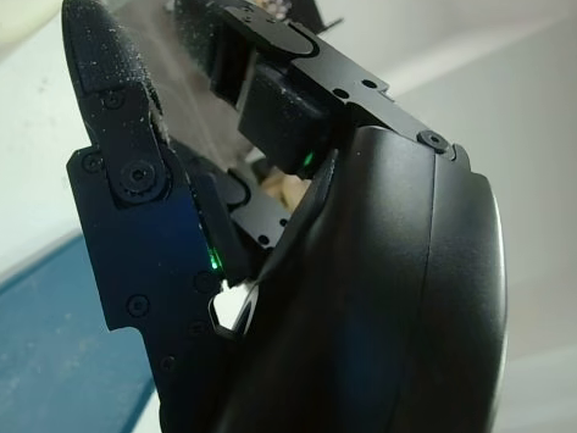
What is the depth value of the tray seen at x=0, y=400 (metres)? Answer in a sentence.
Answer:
The tray seen at x=0, y=400 is at a depth of 0.227 metres.
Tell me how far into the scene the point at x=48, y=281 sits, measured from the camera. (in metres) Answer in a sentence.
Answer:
The point at x=48, y=281 has a depth from the camera of 0.292 metres.
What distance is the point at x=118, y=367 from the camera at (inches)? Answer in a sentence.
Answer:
The distance from the camera to the point at x=118, y=367 is 13.1 inches.
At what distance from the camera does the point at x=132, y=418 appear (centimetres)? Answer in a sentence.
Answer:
The z-distance from the camera to the point at x=132, y=418 is 32.9 centimetres.
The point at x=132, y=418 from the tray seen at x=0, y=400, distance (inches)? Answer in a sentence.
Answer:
The point at x=132, y=418 and the tray seen at x=0, y=400 are 5.1 inches apart.
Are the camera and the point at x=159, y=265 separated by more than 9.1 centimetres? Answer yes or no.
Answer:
no
